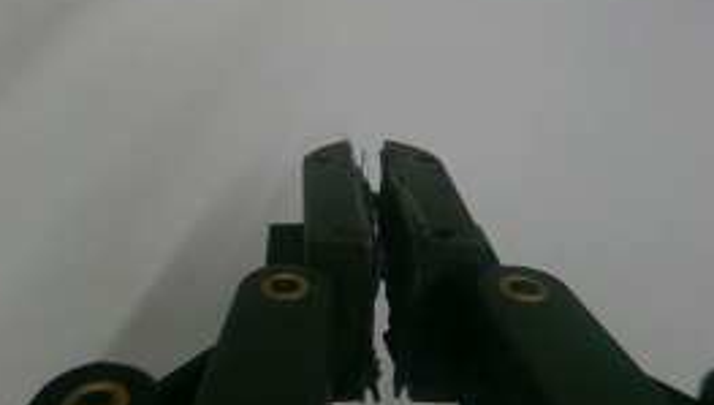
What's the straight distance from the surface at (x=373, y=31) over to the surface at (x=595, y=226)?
8.4 cm.
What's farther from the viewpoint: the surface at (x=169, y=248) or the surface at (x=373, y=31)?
The surface at (x=373, y=31).
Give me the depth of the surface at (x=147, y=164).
14.6 cm.
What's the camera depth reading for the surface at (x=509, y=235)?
15.9 cm.
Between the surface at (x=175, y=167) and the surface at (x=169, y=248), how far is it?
2.2 cm.
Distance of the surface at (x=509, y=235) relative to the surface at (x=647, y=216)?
4.2 cm.
